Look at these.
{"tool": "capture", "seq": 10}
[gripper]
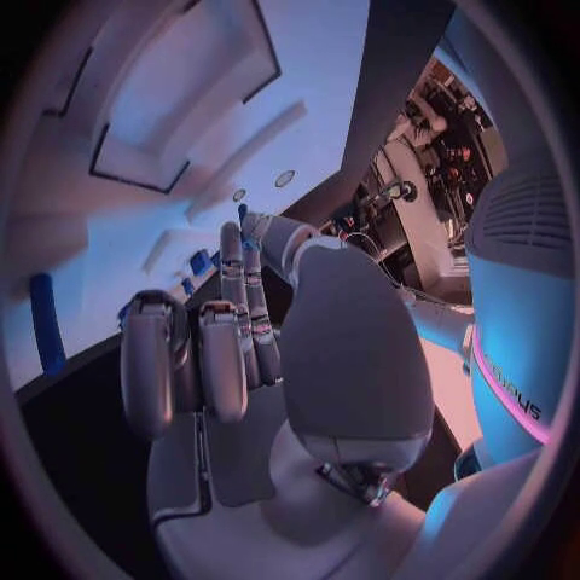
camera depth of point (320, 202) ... 13.3 in.
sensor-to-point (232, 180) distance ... 4.2 in.
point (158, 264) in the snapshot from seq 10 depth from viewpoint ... 5.3 in.
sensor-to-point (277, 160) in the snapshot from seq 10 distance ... 4.7 in.
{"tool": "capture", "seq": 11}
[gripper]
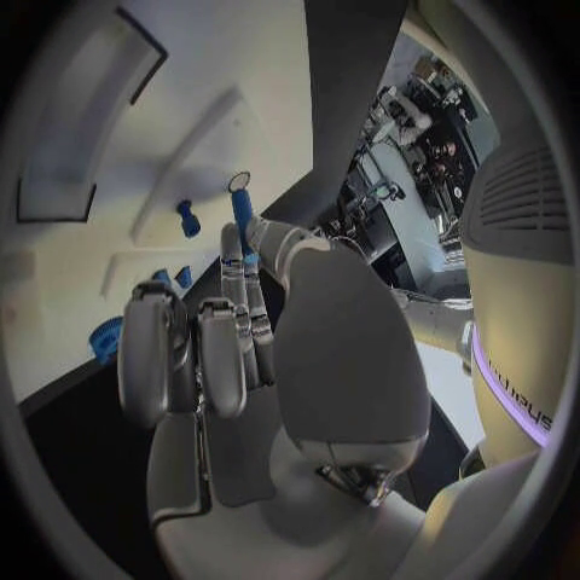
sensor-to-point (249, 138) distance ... 3.9 in.
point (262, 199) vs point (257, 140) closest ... Point (257, 140).
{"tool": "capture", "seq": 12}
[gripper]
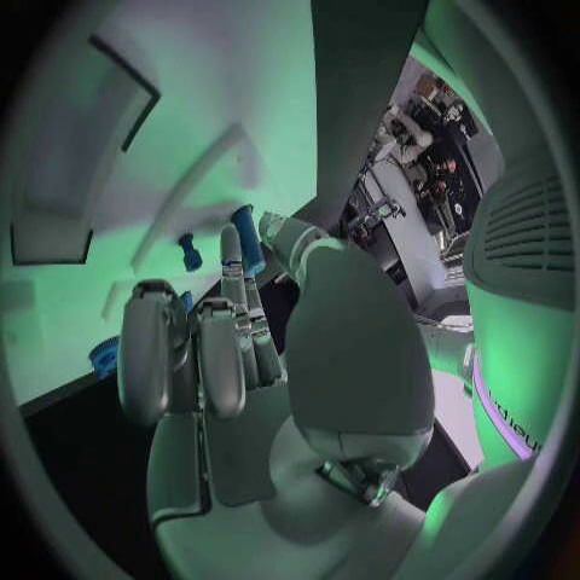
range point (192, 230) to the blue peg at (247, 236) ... 1.7 in.
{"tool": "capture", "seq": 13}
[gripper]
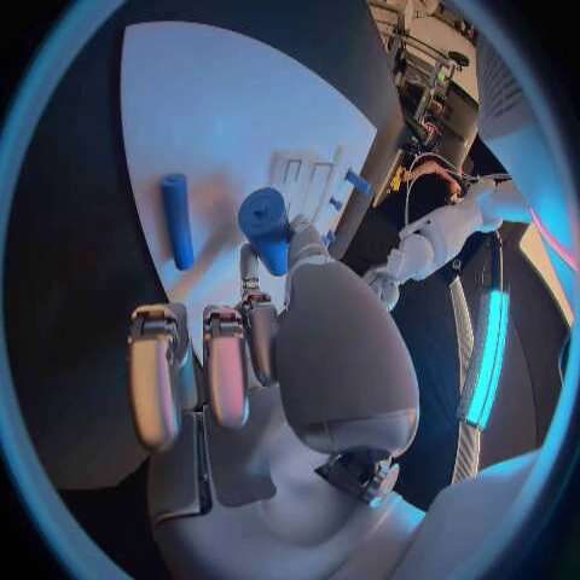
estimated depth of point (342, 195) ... 11.2 in.
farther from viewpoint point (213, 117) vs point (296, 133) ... Point (296, 133).
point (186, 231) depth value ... 3.3 in.
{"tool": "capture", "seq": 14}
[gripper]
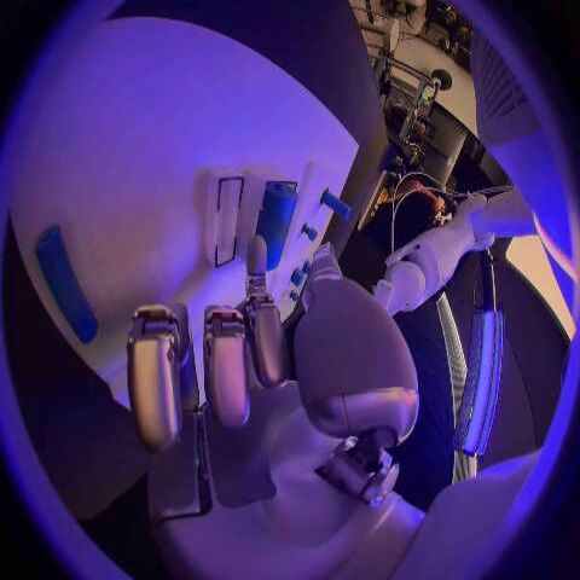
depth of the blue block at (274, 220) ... 4.7 in.
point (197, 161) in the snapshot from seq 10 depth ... 3.0 in.
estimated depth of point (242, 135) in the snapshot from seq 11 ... 3.6 in.
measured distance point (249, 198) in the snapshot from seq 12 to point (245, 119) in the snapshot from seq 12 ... 2.4 in.
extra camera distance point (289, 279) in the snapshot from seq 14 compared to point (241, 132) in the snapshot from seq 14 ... 8.3 in.
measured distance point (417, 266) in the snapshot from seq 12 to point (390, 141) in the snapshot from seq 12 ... 78.0 in.
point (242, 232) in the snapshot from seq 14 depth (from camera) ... 4.7 in.
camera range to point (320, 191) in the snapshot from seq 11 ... 13.0 in.
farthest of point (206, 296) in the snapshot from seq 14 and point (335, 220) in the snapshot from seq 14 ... Point (335, 220) in the snapshot from seq 14.
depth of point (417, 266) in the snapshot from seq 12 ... 92.7 in.
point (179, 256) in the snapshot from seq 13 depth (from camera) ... 3.6 in.
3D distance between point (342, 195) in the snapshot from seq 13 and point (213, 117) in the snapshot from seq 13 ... 10.7 in.
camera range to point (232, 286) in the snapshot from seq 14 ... 6.5 in.
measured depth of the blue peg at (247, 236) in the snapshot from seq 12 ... 4.9 in.
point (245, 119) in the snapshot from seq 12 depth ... 2.6 in.
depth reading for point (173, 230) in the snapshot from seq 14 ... 3.3 in.
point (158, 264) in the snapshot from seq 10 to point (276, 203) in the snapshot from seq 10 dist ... 5.9 in.
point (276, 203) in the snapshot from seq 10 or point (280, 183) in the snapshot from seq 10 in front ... Point (280, 183) in the snapshot from seq 10.
